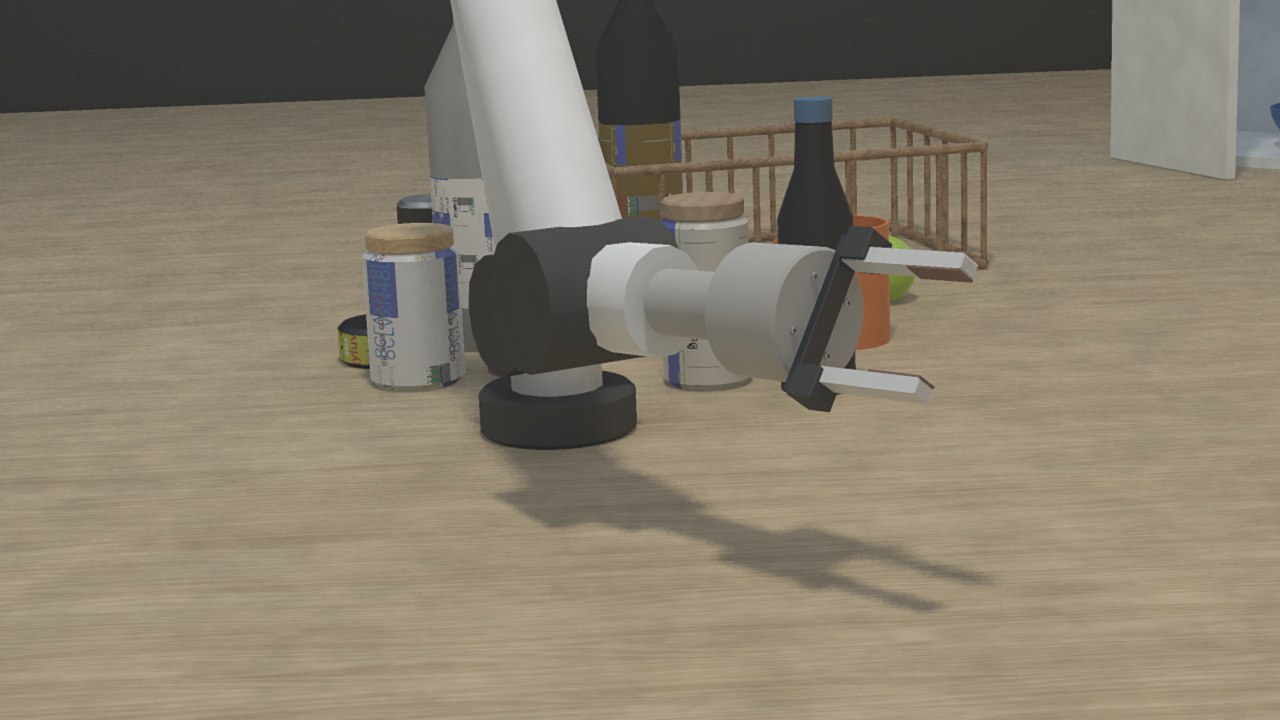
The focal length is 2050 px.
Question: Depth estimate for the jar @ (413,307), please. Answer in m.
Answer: about 1.66 meters

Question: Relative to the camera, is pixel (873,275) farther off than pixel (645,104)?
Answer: no

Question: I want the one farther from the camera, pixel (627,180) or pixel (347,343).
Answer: pixel (627,180)

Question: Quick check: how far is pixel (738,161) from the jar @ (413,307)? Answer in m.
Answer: about 0.48 meters

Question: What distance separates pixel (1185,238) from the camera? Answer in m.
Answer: about 2.24 meters

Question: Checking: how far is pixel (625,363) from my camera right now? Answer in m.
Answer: about 1.75 meters

